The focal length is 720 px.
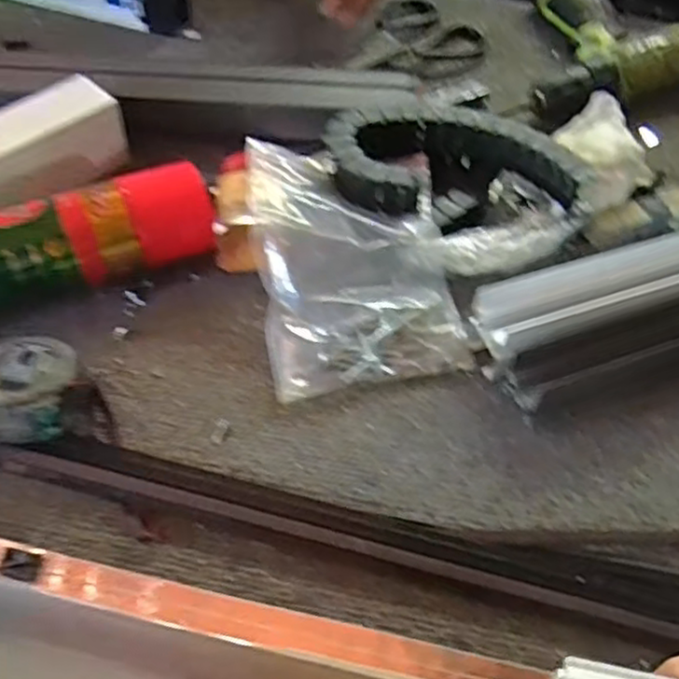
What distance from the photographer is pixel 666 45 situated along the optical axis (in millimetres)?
684

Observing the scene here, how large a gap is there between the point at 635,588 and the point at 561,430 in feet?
0.35

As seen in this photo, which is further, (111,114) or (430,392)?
(111,114)

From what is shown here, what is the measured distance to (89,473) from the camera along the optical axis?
44.2 cm

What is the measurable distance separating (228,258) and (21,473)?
0.20 meters

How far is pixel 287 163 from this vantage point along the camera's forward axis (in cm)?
55.5

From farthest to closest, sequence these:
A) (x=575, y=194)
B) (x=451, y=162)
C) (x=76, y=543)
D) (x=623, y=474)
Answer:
(x=451, y=162), (x=575, y=194), (x=623, y=474), (x=76, y=543)

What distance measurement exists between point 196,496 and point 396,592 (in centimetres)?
13.0

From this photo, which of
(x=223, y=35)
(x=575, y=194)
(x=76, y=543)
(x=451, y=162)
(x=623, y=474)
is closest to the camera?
(x=76, y=543)

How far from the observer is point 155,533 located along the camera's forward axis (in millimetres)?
419

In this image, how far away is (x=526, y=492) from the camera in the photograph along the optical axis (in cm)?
44.5

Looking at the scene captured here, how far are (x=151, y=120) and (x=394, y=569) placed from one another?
0.40 meters

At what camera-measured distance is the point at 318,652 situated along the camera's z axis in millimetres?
360

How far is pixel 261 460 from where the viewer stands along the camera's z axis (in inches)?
17.65

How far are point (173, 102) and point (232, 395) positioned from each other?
0.26 metres

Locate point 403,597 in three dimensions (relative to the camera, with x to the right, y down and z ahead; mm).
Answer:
(36, 145, 406)

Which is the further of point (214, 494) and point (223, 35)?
point (223, 35)

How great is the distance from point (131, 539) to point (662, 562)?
1.014 ft

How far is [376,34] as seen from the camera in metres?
0.72

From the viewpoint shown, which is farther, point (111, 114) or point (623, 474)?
point (111, 114)

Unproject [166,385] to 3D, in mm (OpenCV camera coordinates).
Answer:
(-115, 31, 481)

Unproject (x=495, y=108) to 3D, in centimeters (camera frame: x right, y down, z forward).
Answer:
(15.0, -22.2, 69.5)

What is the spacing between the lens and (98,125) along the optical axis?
1.874 feet
